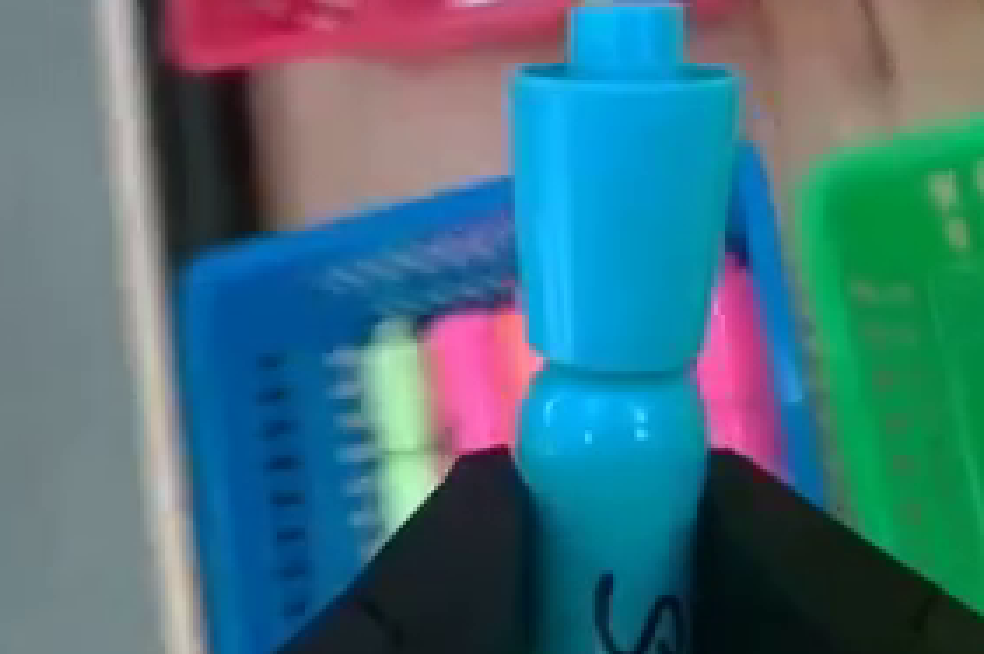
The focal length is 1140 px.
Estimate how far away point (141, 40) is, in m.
0.283
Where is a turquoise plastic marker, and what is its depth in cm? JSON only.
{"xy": [621, 113], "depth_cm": 8.5}
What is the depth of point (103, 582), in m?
1.331
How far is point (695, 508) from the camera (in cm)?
9.2
